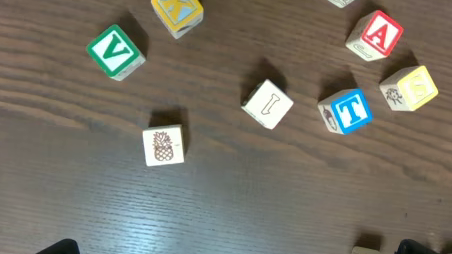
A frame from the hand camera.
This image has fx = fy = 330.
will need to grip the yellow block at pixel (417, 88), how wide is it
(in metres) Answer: About 0.030 m.
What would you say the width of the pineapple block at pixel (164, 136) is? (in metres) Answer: About 0.030 m.
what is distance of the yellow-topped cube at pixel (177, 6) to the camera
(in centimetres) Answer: About 25.0 cm.
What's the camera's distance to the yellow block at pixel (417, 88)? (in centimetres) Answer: About 28.1 cm.
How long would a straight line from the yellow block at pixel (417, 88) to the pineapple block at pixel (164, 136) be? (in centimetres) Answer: About 22.0 cm.
